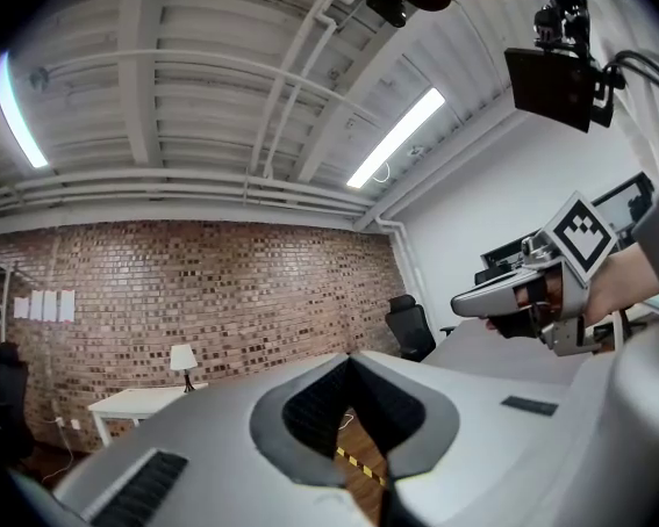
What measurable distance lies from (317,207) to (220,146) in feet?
4.306

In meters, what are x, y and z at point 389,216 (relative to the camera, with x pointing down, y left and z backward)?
(-0.677, -0.858, -2.374)

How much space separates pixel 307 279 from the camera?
1.983 m

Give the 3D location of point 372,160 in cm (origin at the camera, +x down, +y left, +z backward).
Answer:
(-91.0, -37.1, -139.1)

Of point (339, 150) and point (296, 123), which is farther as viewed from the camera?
point (339, 150)

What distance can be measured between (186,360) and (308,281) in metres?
1.372

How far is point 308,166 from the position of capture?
1635mm

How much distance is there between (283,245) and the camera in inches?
77.84

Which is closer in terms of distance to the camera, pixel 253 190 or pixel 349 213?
pixel 253 190

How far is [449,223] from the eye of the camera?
2095 mm

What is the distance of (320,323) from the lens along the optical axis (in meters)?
1.860

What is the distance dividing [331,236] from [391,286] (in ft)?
3.968

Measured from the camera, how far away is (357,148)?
1.800 m

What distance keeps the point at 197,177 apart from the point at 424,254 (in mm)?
2916

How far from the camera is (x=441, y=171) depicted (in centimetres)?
173.1

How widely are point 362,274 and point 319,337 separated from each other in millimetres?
1063

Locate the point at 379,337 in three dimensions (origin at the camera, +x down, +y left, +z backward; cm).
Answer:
(98.7, -66.3, -216.9)

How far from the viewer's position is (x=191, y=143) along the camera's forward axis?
1255 millimetres

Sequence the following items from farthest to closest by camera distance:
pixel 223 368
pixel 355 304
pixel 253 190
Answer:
pixel 355 304 → pixel 253 190 → pixel 223 368

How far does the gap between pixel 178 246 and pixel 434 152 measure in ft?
9.716

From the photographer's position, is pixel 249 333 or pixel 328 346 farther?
pixel 328 346

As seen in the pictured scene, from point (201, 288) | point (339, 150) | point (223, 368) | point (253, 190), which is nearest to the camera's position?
point (223, 368)

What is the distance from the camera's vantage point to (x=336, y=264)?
2260 mm
